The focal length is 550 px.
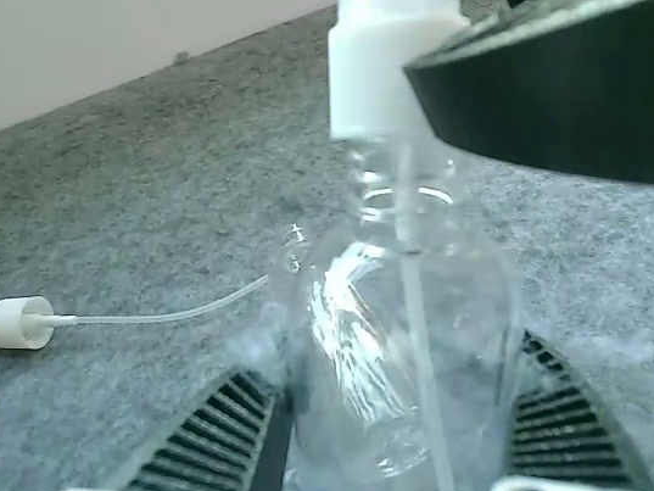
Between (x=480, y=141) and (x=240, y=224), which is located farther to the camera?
(x=240, y=224)

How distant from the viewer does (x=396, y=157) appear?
87 mm

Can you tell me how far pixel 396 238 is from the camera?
0.090 meters

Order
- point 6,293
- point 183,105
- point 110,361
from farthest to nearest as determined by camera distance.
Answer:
point 183,105
point 6,293
point 110,361

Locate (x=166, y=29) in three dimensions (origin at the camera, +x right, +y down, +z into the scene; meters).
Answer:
(-0.124, -0.167, 0.434)

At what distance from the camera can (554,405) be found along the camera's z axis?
3.61 inches

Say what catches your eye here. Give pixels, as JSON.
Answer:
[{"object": "clear bottle", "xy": [404, 334]}]

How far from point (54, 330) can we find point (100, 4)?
10.14 inches

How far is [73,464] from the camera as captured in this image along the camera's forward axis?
0.202 meters

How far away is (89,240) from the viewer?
11.69 inches

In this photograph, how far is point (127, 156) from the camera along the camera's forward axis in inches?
13.92

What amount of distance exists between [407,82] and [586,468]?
0.062 m

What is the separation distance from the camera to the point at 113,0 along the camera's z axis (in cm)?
40.3

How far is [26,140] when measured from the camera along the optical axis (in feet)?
1.252

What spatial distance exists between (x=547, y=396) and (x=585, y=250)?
0.179m

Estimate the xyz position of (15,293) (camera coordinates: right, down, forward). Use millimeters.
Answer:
(-153, 23, 274)

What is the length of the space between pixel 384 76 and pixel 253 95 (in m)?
0.328

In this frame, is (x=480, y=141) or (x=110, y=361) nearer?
(x=480, y=141)
